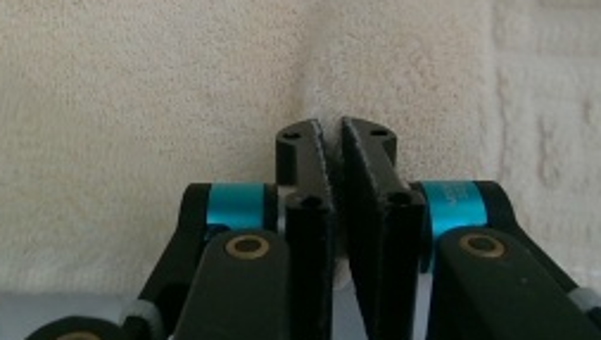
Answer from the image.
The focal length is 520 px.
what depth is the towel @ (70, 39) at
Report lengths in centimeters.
Maybe 14.7 cm.
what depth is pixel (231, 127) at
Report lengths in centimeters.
Maybe 14.8 cm.
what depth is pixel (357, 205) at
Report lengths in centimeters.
Maybe 9.6 cm.
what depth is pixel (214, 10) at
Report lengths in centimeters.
Maybe 15.6 cm.
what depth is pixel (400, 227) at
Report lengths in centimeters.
Maybe 8.2 cm.
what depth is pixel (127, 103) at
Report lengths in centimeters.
Maybe 14.4 cm.
